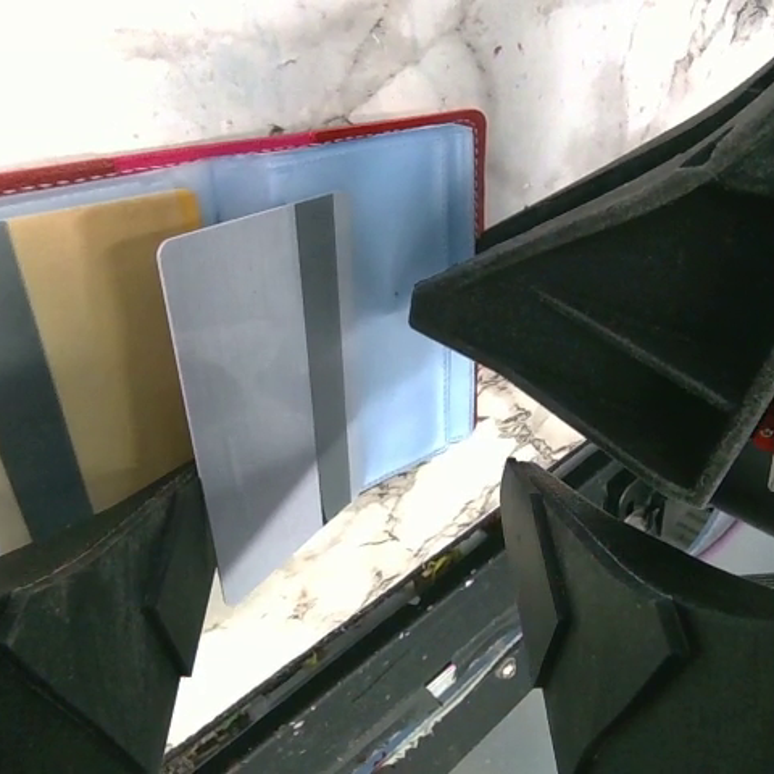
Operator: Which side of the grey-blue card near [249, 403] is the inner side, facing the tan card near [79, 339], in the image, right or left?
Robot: left
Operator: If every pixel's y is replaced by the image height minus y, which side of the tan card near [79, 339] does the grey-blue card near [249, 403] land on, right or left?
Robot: right
